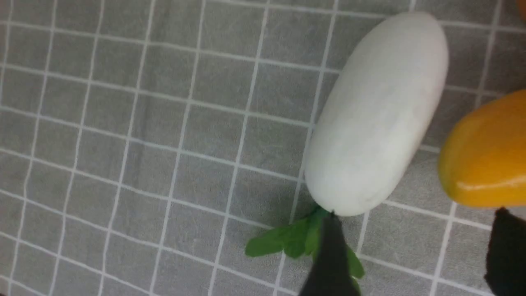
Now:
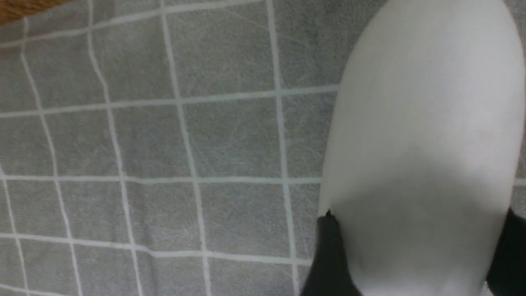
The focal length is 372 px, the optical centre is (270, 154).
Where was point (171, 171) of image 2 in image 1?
[191, 42]
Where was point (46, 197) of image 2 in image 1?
[92, 47]
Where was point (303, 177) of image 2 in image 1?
[276, 59]
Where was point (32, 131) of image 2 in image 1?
out of view
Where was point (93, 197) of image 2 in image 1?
[129, 52]
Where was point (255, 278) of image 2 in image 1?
[227, 123]
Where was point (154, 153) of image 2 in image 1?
[184, 28]
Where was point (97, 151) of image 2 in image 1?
[144, 20]
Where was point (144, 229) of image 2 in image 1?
[159, 80]
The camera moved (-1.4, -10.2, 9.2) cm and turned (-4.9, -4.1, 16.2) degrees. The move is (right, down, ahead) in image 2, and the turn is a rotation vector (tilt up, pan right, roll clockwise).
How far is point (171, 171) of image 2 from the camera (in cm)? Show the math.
In image 1: (191, 42)
Lens distortion: small
With the camera's turn undone = (191, 42) rotated by (4.9, 4.1, -16.2) degrees = (184, 32)
Shift in y = 32 - 171 = -139 px
Pixels from centre = 32 - 154 = -122 px
Depth = (focal length · move down - pixels from centre · move ahead) / shift = (372 · (-10.2) - (-122) · 9.2) / (-139) = (-3794.4 - (-1122.4)) / (-139) = -2672 / (-139) = 19.2 cm
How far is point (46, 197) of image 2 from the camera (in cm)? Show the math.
In image 1: (92, 47)
Lens distortion: small
With the camera's turn undone = (92, 47) rotated by (4.9, 4.1, -16.2) degrees = (93, 67)
Shift in y = 67 - 197 = -130 px
Pixels from centre = 67 - 154 = -87 px
Depth = (focal length · move down - pixels from centre · move ahead) / shift = (372 · (-10.2) - (-87) · 9.2) / (-130) = (-3794.4 - (-800.4)) / (-130) = -2994 / (-130) = 23.0 cm
